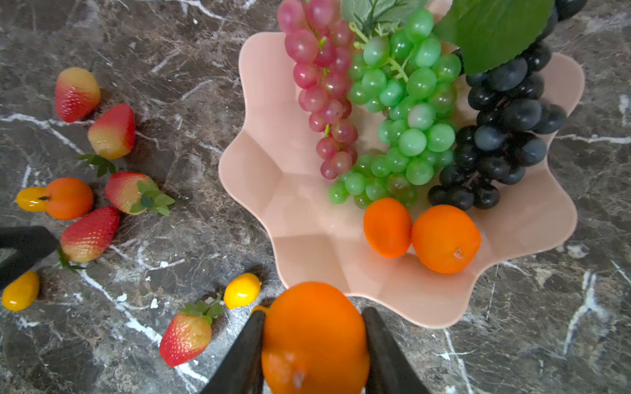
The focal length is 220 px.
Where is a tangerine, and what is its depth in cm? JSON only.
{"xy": [445, 233], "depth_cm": 14.6}
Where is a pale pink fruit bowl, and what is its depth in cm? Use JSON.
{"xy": [270, 177], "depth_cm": 19.3}
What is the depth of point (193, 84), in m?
0.256
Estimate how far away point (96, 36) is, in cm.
27.8
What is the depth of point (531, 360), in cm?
19.1
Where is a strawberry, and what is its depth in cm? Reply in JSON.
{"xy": [77, 92], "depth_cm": 24.1}
